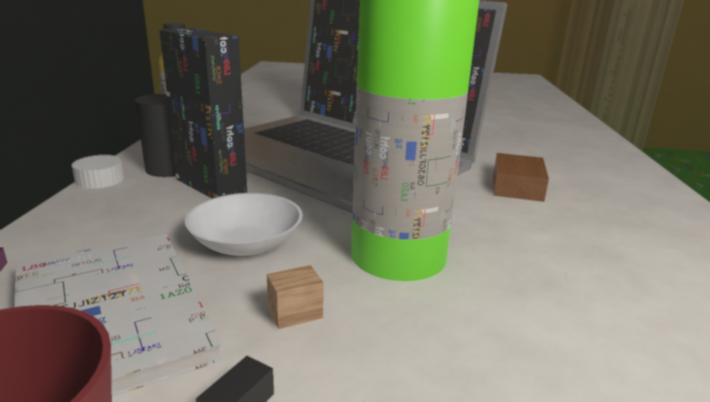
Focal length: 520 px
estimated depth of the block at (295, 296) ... 36.8 cm
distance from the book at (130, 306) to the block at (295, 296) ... 11.8 cm
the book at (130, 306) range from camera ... 36.9 cm
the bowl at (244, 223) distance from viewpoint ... 51.3 cm
